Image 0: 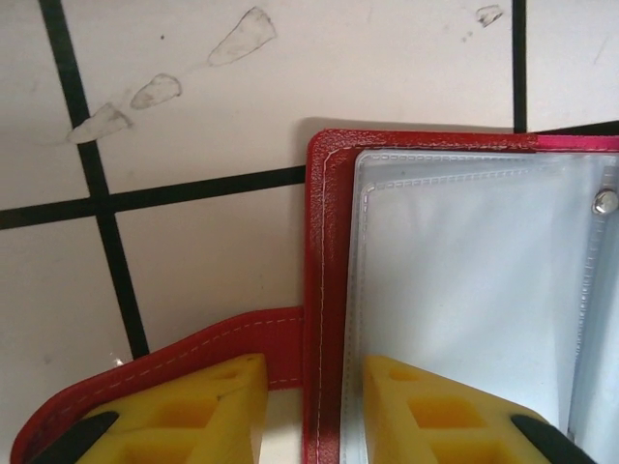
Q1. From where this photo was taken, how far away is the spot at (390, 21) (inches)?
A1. 3.3

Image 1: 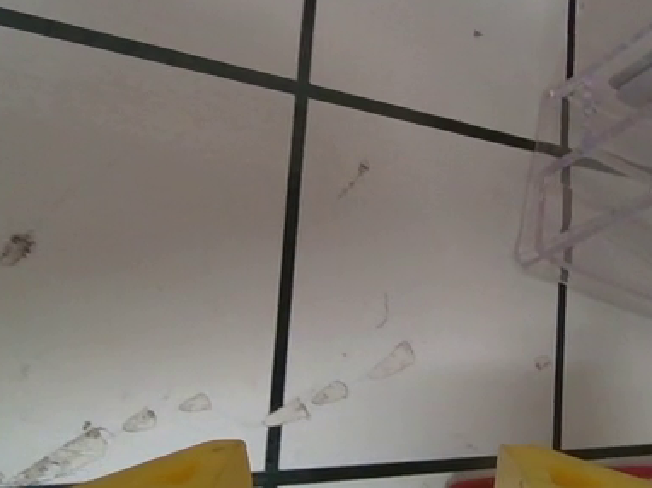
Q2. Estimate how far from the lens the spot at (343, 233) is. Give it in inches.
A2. 7.2

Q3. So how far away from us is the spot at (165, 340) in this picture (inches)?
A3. 6.3

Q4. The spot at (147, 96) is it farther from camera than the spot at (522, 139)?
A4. nope

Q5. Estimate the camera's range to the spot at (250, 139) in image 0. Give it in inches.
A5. 3.3

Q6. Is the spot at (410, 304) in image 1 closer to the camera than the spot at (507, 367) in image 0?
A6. nope

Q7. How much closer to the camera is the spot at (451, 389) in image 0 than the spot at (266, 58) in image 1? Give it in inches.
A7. 4.0

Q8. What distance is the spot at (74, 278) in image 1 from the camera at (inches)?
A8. 5.9

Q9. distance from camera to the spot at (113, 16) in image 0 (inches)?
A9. 2.9

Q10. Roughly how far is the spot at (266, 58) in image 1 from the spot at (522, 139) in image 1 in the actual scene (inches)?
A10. 3.5

